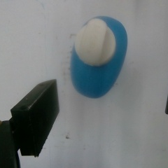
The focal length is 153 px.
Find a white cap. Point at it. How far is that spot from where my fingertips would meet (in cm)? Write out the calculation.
Where the fingertips would meet: at (110, 94), depth ≈ 11.4 cm
White cap: at (95, 42), depth ≈ 11.0 cm
Forward = object depth - fingertip depth = 11.0 - 11.4 = -0.4 cm
Right of the fingertips ≈ -1.1 cm
Down from the fingertips ≈ -3.8 cm
Distance = √(forward² + right² + down²) = √((-0.4)² + (-1.1)² + (-3.8)²) = 4.0 cm
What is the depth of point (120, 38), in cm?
13.5
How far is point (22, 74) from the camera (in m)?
0.326
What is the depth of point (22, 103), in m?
0.073
